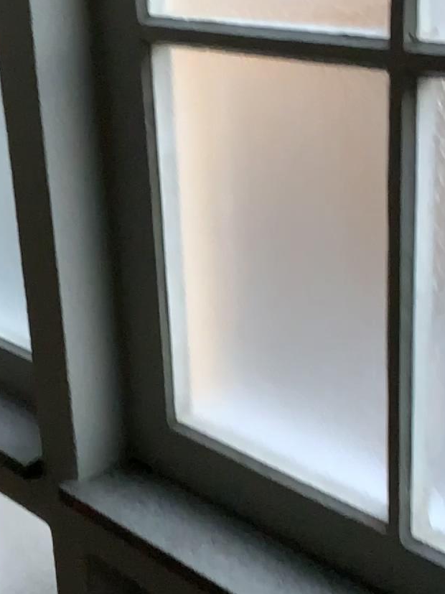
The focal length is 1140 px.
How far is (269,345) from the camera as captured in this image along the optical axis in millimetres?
2188

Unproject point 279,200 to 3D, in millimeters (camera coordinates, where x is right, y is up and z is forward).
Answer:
(102, 173, 2040)

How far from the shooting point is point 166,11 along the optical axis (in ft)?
6.97

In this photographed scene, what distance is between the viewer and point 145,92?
2.21 metres

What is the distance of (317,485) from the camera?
219 cm

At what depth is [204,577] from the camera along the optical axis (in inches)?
84.5

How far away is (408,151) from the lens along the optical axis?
1.77 meters

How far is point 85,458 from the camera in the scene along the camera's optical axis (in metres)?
2.47

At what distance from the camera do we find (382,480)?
2042mm

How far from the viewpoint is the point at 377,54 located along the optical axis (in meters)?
1.75

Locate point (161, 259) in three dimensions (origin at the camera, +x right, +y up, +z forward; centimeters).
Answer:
(-12, 8, 232)

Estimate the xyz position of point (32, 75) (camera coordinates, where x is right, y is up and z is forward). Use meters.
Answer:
(-0.37, 0.43, 2.21)
